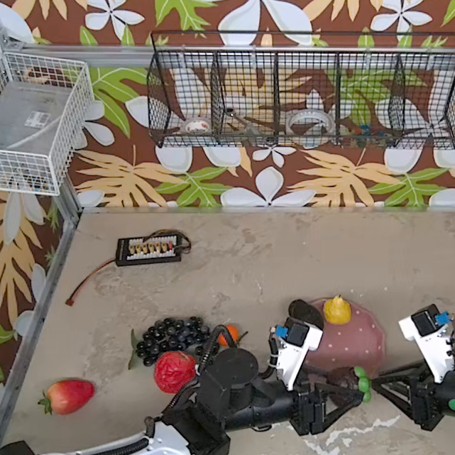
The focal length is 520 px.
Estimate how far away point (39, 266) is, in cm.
112.2
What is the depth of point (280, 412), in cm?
69.4
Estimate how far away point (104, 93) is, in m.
1.02
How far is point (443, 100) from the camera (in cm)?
99.6
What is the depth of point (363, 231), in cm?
120.6
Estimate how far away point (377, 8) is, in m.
0.89
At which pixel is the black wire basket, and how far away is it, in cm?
(217, 90), 98.4 cm
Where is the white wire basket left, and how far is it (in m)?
(13, 121), 0.863 m
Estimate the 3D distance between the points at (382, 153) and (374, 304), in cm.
33.7
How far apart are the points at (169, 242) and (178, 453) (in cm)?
62.6
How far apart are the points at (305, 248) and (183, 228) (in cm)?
28.3
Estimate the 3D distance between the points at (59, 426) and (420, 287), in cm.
73.7
